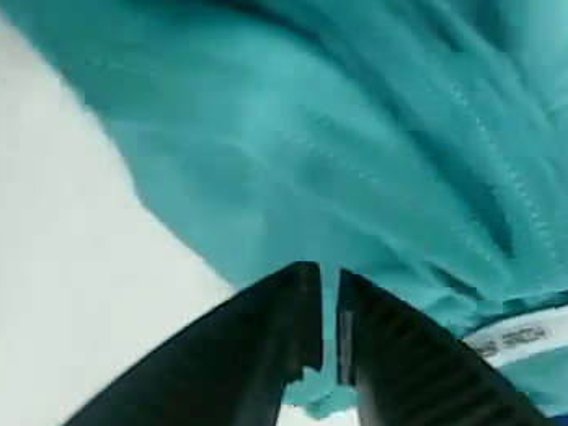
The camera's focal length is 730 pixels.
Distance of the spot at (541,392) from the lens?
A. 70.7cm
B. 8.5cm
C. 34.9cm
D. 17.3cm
D

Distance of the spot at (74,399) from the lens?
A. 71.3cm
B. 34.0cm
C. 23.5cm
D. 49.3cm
C

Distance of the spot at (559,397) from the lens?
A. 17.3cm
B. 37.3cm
A

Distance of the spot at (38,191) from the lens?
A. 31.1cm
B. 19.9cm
B

